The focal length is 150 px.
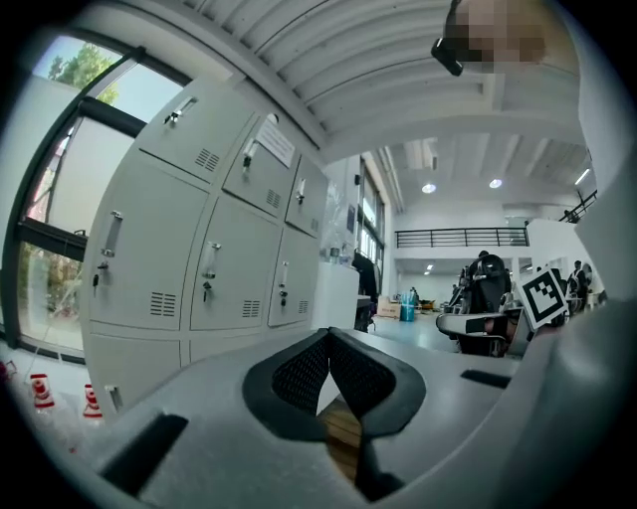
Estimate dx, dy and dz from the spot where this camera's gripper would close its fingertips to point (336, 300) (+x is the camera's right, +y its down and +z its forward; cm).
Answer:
(8.6, 24.2, 81.9)

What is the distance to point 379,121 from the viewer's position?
47.75 inches

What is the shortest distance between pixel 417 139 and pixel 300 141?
1219 mm

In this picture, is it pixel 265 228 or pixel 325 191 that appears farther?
pixel 325 191

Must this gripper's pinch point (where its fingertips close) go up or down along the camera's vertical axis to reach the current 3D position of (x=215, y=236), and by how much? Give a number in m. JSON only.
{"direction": "up", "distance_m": 0.112}

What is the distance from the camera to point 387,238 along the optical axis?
221.84 inches

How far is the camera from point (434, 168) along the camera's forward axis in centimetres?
388.4

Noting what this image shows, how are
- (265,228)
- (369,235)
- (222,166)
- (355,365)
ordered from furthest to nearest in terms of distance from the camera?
1. (369,235)
2. (265,228)
3. (222,166)
4. (355,365)

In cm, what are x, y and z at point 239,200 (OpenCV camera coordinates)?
(-29.5, -19.4, 48.1)

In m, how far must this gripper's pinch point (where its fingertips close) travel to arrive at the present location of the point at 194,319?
0.477

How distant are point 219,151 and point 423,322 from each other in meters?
4.886

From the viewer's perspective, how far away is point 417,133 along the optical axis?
1.088 meters

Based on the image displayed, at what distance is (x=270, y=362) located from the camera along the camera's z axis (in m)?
0.064

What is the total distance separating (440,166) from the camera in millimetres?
3839

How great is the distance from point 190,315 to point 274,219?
1.529 ft

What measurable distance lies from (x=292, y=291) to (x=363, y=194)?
381.3 cm

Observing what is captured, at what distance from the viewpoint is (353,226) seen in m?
2.470

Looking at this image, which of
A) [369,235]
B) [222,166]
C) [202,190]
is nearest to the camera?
[202,190]

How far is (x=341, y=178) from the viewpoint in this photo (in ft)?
7.072

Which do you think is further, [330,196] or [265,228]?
[330,196]

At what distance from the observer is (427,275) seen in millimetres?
5534

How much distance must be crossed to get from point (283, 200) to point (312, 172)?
1.022ft

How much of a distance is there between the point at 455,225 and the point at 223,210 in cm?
726.4

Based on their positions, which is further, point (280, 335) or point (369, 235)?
point (369, 235)

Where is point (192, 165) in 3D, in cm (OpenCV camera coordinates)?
(-39.7, -27.4, 33.7)

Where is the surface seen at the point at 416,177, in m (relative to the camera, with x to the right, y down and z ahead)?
(3.479, -2.850, 4.668)

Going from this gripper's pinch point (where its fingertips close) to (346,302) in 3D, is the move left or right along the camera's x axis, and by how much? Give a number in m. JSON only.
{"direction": "right", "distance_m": 0.171}
